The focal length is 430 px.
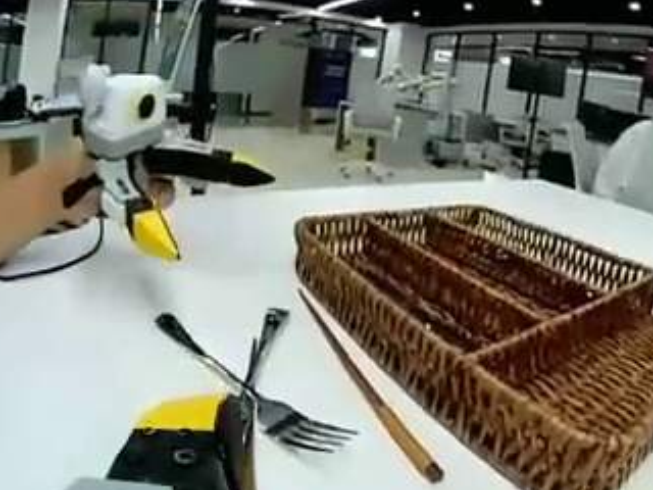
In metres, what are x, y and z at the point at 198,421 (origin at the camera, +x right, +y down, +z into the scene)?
(-0.035, 0.043, 0.100)

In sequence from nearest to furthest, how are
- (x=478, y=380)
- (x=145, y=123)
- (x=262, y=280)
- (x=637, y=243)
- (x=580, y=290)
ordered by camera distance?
(x=478, y=380), (x=580, y=290), (x=145, y=123), (x=262, y=280), (x=637, y=243)

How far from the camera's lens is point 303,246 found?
0.407 meters

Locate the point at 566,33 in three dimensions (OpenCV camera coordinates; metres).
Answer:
(2.946, -2.788, 4.459)

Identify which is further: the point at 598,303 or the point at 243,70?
the point at 243,70

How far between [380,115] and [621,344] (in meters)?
4.505

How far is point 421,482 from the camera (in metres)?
0.203

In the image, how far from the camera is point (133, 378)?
0.269 m

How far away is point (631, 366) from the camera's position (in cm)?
25.2

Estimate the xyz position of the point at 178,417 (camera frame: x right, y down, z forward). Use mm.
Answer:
(-41, 43, 100)

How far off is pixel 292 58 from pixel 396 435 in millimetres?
5944

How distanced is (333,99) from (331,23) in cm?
109.1

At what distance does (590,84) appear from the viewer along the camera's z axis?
14.614 ft

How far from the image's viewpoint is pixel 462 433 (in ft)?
0.716

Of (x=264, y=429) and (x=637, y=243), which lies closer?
(x=264, y=429)

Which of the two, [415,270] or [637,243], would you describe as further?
[637,243]

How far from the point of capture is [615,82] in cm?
417.3

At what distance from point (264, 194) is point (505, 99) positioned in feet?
16.872

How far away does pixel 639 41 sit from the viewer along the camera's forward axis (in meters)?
3.829

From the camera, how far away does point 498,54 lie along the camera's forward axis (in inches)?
197.66

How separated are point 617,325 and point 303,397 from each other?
10.10 inches

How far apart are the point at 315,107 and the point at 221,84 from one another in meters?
1.366

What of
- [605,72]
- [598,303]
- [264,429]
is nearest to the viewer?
[264,429]
